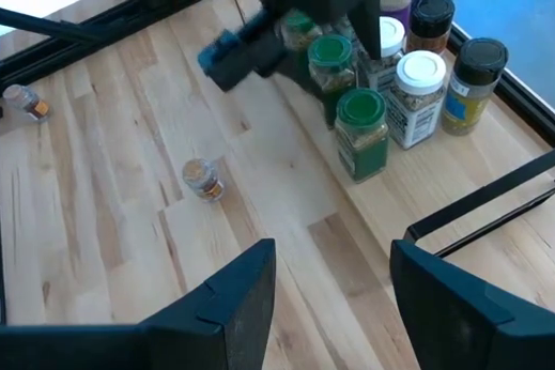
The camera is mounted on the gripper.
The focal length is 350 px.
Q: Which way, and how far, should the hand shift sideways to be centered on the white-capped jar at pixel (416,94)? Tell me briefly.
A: Roughly 96 mm right.
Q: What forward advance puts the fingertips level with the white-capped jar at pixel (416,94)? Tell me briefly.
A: Still 241 mm.
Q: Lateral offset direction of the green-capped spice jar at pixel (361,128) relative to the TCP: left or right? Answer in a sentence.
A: Pretty sure it's right.
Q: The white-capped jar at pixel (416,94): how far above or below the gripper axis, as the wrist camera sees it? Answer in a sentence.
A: It's 29 mm up.
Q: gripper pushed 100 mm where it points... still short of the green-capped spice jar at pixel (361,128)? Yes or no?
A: yes
